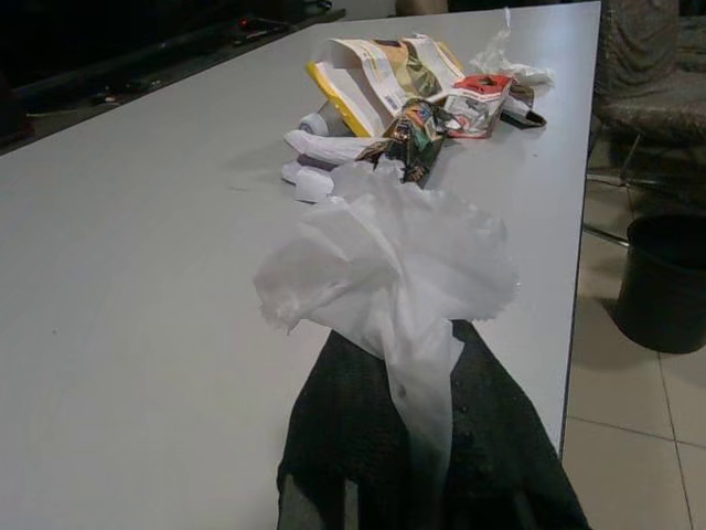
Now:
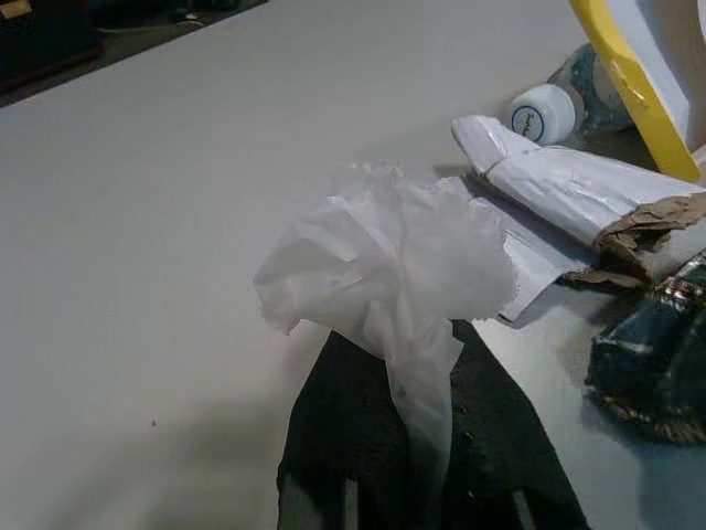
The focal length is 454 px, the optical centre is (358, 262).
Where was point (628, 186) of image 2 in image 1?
[332, 149]
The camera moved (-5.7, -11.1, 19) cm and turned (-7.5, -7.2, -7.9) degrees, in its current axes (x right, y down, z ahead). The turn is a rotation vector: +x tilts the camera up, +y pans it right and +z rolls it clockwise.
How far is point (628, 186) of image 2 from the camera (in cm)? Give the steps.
In image 1: (332, 149)
Lens distortion: small
Without the rotation = (332, 149) rotated by (7.5, 7.2, 7.9) degrees = (410, 84)
Shift in x = 410 - 628 = -218 px
Pixels from centre = 410 - 358 = 52 px
Depth = (focal length × move right - pixels from centre × move ahead) / shift = (454 × (-5.7) - 52 × 19) / (-218) = (-2587.8 - 988) / (-218) = -3575.8 / (-218) = 16.4 cm
